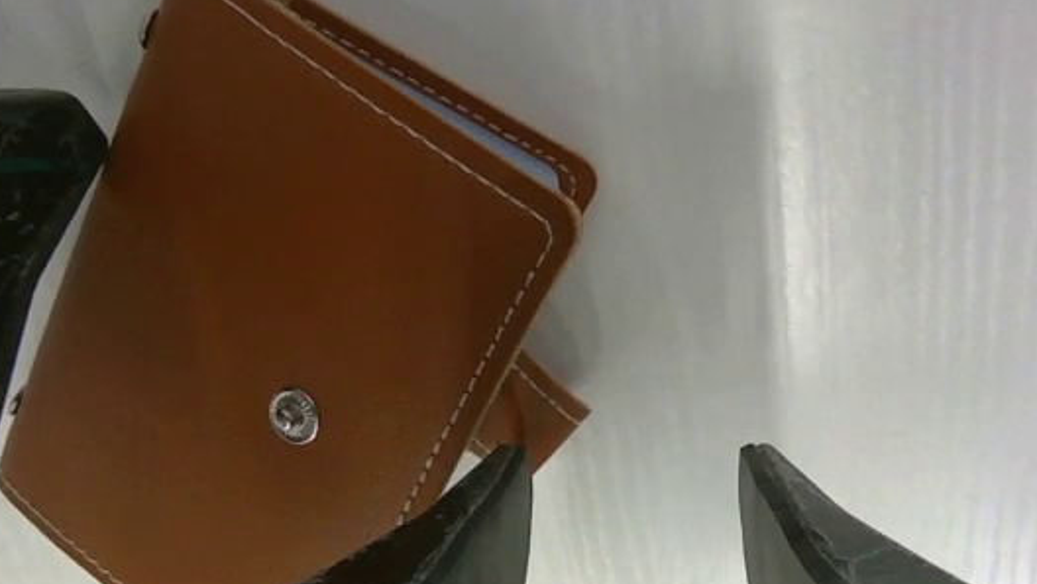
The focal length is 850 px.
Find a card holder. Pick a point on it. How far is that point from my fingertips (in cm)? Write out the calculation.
Where the fingertips would meet: at (632, 460), depth: about 15.0 cm
Card holder: at (325, 244), depth: about 12.8 cm
Ahead = object depth - fingertip depth = 12.8 - 15.0 = -2.2 cm
Right of the fingertips: about -4.6 cm
Down from the fingertips: about -3.5 cm
Total distance = sqrt(ahead^2 + right^2 + down^2) = sqrt((-2.2)^2 + (-4.6)^2 + (-3.5)^2) = 6.2 cm
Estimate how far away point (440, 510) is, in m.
0.109
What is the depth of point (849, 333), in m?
0.165
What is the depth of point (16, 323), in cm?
12.2
